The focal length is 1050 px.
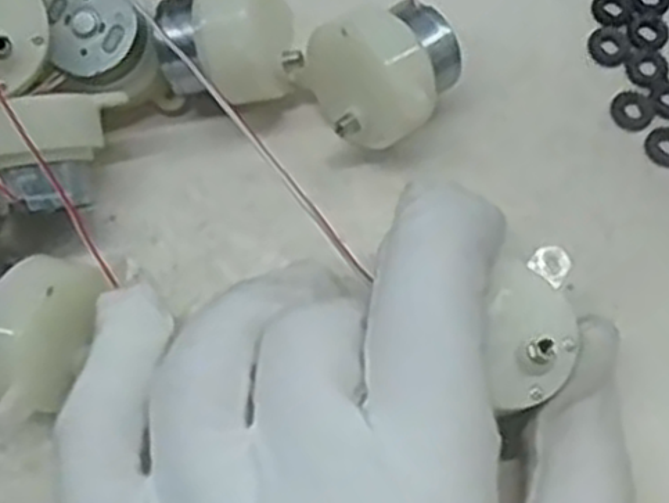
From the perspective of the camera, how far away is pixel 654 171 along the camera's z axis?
25.6 centimetres

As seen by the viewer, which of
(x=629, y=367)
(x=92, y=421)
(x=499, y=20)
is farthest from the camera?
(x=499, y=20)

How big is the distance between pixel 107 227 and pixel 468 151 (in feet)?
0.298

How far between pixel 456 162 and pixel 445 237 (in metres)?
0.053

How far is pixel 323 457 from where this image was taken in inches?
7.45

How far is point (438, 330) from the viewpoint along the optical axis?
0.657ft

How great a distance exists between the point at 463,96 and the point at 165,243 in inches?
3.29

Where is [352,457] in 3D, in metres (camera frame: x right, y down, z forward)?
(0.003, 0.037, 0.187)

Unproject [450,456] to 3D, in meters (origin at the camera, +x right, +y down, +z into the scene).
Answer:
(0.021, 0.037, 0.189)

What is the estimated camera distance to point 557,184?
0.845ft

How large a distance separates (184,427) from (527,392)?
7.0 cm

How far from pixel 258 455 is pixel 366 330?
3.2 centimetres

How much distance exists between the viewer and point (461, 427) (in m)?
0.193

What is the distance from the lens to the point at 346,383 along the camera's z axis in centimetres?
19.9

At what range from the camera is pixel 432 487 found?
0.606ft

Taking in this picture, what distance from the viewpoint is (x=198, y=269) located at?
250 millimetres

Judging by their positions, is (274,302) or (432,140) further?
(432,140)

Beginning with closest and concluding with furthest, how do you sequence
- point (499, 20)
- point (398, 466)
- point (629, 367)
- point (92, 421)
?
point (398, 466)
point (92, 421)
point (629, 367)
point (499, 20)

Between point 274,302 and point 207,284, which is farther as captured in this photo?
point 207,284

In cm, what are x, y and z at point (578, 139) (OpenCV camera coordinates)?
(6.1, -2.8, 26.1)

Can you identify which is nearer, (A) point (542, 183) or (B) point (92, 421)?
(B) point (92, 421)

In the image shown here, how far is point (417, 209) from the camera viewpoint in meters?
0.216

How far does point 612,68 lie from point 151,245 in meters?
0.125
